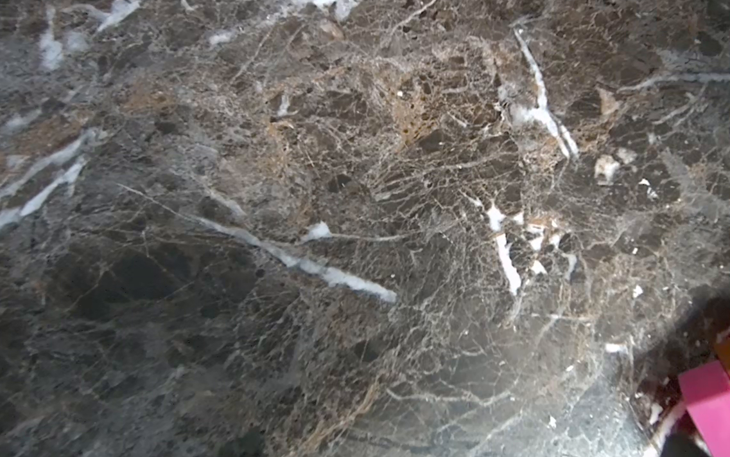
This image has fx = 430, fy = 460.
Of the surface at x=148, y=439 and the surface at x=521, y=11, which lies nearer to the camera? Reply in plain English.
The surface at x=148, y=439 is closer to the camera.

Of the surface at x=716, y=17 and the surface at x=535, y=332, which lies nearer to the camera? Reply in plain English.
The surface at x=535, y=332 is closer to the camera.

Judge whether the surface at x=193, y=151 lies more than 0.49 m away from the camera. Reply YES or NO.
NO

